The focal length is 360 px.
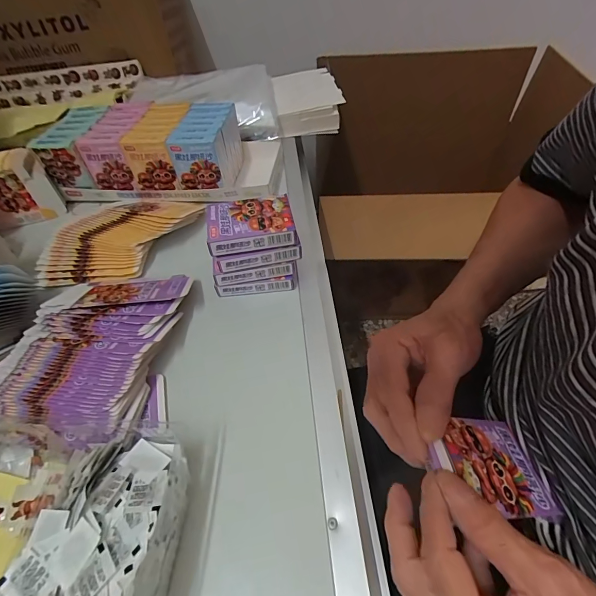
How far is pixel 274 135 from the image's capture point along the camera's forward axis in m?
0.647

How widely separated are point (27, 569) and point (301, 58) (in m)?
0.905

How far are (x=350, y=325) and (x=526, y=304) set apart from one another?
84.7cm

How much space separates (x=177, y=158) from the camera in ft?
1.600

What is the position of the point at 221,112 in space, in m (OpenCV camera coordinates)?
(-0.115, -0.280, 0.537)

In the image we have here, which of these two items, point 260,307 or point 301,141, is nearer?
point 260,307

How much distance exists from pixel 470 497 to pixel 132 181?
554 mm

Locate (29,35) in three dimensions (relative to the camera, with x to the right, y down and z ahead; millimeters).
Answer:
(-500, -489, 662)

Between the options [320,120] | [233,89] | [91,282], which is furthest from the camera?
[233,89]

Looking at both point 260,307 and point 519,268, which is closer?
point 519,268

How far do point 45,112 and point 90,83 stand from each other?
0.108m

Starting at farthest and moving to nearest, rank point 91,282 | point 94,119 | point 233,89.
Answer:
point 233,89 → point 94,119 → point 91,282

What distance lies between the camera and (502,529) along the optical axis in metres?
0.187

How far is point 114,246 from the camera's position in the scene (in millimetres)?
454

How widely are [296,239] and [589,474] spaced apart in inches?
11.52

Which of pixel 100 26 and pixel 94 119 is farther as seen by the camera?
pixel 100 26

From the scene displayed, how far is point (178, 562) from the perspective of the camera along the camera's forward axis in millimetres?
260

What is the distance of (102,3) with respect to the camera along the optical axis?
669mm

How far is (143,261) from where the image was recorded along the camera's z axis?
449 mm

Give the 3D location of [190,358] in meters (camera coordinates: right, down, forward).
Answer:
(-0.114, 0.063, 0.376)

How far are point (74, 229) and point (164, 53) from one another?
61.6cm

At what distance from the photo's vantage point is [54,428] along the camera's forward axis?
12.14 inches

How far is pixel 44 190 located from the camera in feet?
1.735
